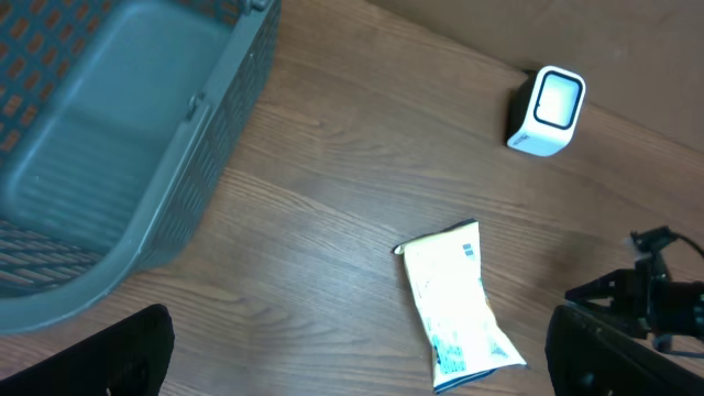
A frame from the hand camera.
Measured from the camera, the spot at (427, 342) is 515 mm away.
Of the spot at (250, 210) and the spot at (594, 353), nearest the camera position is the spot at (594, 353).
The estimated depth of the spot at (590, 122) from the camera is 672 mm.
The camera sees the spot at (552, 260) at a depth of 588 mm.
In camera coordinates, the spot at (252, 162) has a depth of 523 mm.
